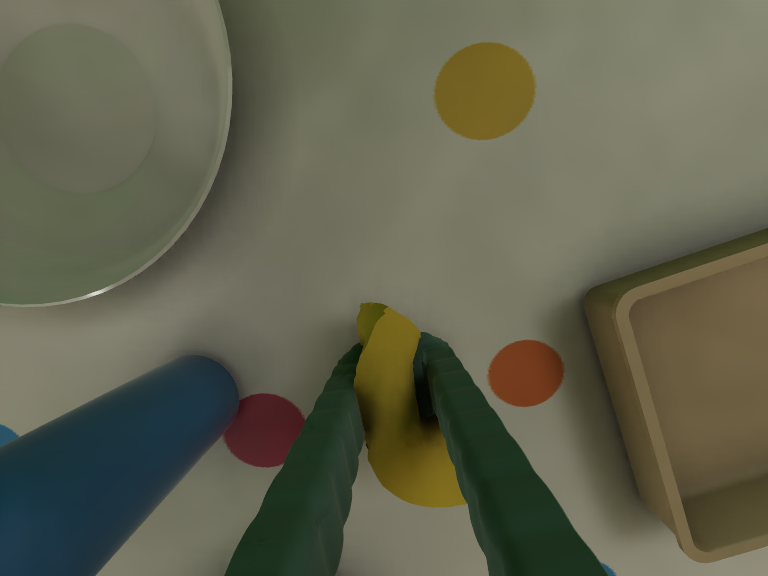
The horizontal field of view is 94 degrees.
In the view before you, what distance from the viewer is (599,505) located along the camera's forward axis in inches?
11.11

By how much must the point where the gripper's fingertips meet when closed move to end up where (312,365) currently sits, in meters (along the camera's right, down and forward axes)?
(-0.062, 0.007, 0.046)

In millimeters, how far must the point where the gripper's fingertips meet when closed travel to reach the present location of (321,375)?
74

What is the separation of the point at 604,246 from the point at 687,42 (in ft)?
0.475

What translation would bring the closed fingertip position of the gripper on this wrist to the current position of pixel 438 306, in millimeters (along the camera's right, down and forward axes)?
(33, -38, 40)

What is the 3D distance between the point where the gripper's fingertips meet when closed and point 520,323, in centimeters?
10.5

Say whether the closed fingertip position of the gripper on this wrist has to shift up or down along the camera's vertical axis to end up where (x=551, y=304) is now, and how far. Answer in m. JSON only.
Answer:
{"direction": "up", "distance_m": 0.040}

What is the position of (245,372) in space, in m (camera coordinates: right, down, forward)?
(-0.106, 0.064, 0.275)

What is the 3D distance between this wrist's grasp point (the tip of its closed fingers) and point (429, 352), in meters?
0.032

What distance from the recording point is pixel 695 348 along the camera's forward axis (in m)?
0.262

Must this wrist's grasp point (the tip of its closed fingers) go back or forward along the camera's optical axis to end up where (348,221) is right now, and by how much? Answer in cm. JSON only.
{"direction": "forward", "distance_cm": 3.4}

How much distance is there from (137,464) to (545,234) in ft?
0.905

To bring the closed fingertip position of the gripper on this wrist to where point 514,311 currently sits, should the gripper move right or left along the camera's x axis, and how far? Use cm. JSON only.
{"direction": "right", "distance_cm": 8.9}

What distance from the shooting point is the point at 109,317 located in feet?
0.894

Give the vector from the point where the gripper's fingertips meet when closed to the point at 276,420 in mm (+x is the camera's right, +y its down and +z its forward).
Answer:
(-91, 50, 52)

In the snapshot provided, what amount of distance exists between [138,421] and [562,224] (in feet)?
0.939

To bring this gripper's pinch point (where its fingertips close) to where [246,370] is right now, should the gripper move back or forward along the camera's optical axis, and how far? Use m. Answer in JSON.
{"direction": "forward", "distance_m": 0.048}

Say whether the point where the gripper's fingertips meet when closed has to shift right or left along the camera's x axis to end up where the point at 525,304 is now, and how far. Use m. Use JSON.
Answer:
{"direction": "right", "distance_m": 0.096}

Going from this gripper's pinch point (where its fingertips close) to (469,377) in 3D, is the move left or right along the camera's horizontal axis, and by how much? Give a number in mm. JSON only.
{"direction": "right", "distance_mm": 30}

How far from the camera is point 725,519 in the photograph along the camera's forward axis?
24.7 cm
